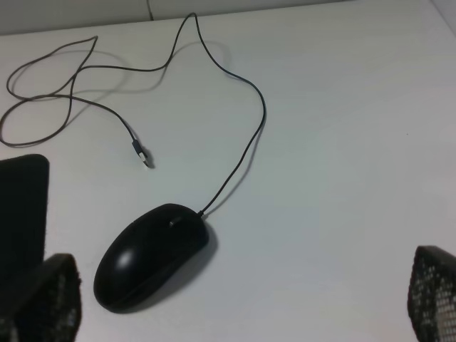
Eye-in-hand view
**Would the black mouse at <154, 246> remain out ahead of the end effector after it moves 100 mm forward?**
yes

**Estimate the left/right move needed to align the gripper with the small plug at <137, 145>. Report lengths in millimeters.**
left by 93 mm

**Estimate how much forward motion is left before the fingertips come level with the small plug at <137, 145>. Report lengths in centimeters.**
36 cm

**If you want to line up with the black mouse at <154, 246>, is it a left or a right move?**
left

